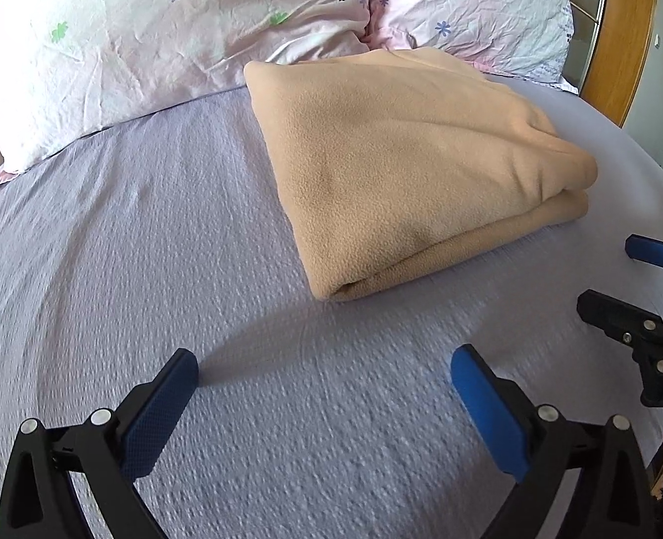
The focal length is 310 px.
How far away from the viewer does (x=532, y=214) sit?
14.4 centimetres

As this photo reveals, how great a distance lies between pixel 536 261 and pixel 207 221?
194 millimetres

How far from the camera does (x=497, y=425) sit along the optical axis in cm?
7.2

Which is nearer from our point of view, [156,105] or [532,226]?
[532,226]

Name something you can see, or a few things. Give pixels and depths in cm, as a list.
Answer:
- lilac bedsheet (128, 249): 14.7 cm
- floral pillows (168, 31): 20.6 cm

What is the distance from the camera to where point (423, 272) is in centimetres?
13.5

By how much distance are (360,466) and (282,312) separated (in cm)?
7.2

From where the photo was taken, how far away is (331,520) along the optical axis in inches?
3.21

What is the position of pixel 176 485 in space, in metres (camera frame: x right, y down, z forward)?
(-0.057, 0.080, 0.082)

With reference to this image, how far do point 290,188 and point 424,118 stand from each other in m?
0.09

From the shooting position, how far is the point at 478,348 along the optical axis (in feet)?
0.40

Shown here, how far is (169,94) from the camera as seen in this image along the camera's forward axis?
25.5cm

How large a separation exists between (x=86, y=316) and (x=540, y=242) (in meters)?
0.27

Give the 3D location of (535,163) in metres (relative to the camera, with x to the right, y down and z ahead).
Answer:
(0.107, -0.056, 0.128)

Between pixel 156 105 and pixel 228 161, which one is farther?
pixel 156 105

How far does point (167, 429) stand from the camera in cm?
7.9

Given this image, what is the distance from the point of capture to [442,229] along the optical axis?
12.2cm

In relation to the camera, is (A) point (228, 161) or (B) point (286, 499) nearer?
(B) point (286, 499)
